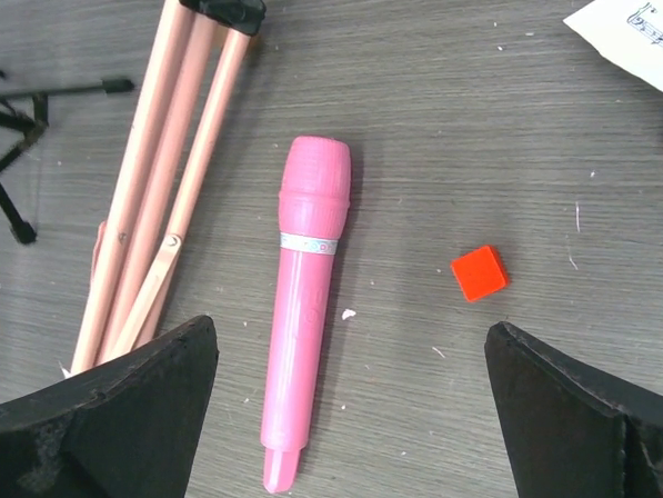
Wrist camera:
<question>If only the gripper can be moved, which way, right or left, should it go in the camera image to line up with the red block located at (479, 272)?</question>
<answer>right</answer>
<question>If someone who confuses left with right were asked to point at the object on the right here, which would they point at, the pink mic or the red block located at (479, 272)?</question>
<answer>the pink mic</answer>
